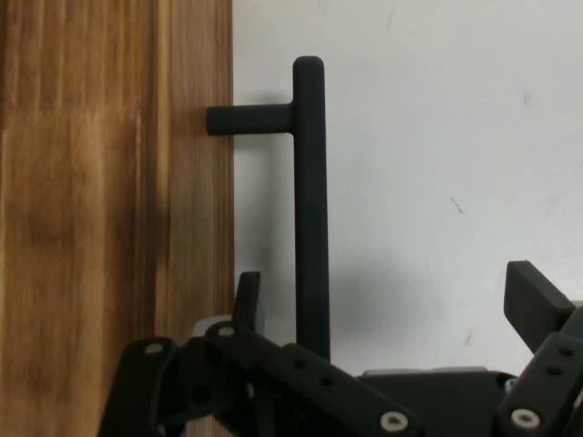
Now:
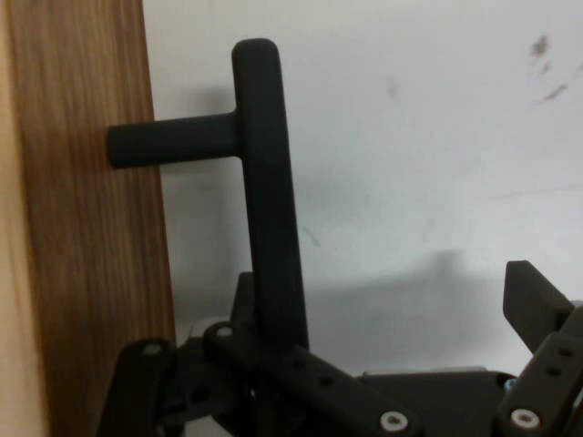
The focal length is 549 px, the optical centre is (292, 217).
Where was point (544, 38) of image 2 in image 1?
out of view
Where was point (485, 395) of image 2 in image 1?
on the gripper
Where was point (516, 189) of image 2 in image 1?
out of view
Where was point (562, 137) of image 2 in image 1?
out of view
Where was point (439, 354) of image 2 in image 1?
hidden
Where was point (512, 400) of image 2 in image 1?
on the gripper
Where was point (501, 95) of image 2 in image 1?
out of view
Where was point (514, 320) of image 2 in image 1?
on the gripper
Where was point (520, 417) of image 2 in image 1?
on the gripper
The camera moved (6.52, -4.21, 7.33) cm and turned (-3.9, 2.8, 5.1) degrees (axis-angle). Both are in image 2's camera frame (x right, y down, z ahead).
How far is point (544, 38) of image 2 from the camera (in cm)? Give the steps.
In image 1: out of view, so can't triangulate
Depth: about 21.8 cm
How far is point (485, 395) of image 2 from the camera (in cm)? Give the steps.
In image 1: it moves with the camera, so can't triangulate
Depth: about 11.0 cm
